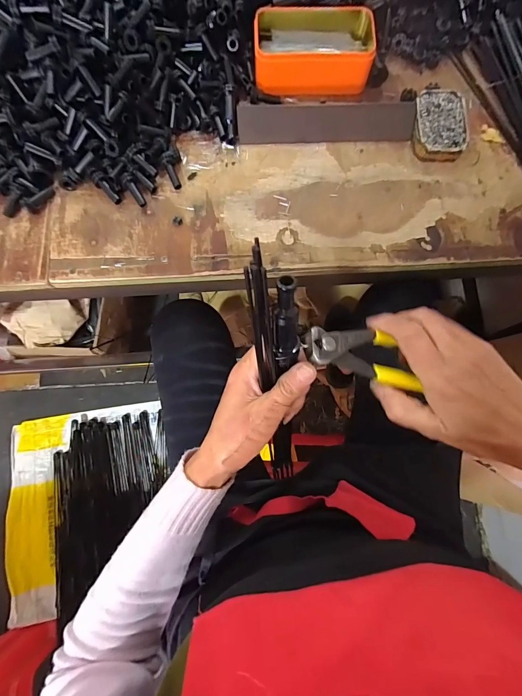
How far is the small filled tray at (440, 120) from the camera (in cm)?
41.4
